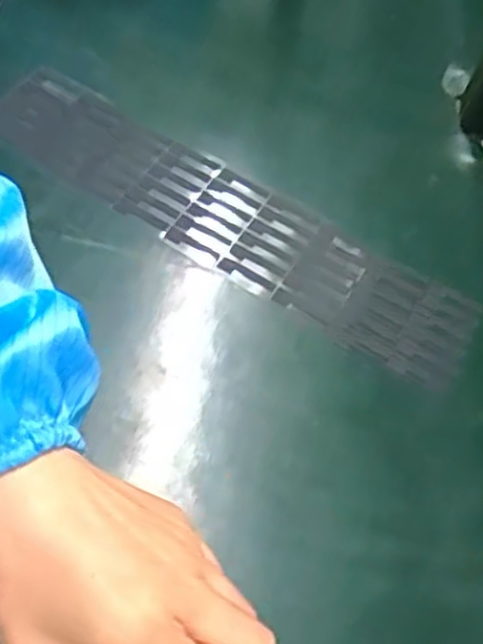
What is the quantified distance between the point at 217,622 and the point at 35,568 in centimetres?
7.1

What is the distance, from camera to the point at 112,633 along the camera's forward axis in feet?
0.879

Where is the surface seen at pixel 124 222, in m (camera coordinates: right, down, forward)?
(-0.070, -0.060, 0.440)

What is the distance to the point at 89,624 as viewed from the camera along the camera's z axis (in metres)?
0.269

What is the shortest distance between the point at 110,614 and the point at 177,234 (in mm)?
232

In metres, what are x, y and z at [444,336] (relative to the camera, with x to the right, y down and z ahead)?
(0.113, 0.007, 0.435)

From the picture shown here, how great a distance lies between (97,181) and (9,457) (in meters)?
0.220

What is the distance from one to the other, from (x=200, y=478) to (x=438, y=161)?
0.288 metres

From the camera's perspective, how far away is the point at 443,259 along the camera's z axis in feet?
1.563

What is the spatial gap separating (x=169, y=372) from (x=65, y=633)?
0.150 meters

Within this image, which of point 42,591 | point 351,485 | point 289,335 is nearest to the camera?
point 42,591

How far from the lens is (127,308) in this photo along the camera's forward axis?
404 mm

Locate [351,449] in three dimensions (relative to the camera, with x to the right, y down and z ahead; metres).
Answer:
(0.055, 0.064, 0.391)

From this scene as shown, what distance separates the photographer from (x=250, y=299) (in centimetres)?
42.6

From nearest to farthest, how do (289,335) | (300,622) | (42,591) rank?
(42,591)
(300,622)
(289,335)

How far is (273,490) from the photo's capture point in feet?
1.221

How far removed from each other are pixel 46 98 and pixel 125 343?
0.680ft

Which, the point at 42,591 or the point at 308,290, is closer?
the point at 42,591

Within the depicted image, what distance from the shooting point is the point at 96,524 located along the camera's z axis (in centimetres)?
28.6

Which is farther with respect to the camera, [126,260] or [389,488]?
[126,260]

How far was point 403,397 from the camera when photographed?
0.413 meters

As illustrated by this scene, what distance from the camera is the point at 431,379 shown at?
422 millimetres

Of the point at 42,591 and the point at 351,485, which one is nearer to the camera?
the point at 42,591
